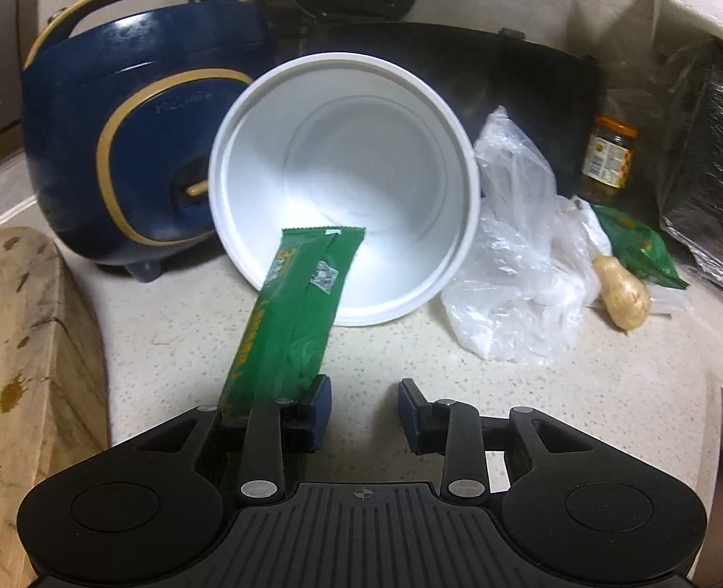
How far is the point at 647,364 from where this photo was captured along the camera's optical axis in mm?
182

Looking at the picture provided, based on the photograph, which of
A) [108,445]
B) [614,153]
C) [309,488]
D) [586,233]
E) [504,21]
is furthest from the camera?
[504,21]

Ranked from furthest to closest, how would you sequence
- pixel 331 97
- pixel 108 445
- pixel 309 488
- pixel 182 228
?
pixel 182 228
pixel 331 97
pixel 108 445
pixel 309 488

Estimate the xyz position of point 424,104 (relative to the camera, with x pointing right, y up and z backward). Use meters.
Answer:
(0.028, 0.086, -0.142)

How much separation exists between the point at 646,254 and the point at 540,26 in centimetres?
40.6

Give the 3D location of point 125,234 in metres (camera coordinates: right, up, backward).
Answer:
(-0.144, 0.037, -0.177)

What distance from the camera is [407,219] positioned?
21.3cm

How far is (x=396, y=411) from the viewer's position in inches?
6.43

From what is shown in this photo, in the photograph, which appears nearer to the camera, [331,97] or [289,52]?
[331,97]

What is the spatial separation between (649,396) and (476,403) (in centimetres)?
12.7

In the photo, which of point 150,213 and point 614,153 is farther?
point 614,153

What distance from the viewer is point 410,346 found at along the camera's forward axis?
195 millimetres

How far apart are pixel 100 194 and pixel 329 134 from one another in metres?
0.146

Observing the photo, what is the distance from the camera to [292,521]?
5.1cm

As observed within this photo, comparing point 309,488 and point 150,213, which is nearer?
point 309,488

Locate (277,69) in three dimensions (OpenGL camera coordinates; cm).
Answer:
(-4.2, 11.2, -14.6)

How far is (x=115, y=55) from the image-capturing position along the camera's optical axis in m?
0.119

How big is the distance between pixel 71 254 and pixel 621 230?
0.511m

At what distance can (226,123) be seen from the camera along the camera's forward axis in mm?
165

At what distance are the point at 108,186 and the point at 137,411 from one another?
124 millimetres

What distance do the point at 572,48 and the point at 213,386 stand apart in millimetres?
581

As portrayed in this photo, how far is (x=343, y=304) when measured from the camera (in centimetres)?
20.7

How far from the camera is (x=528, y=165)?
147mm
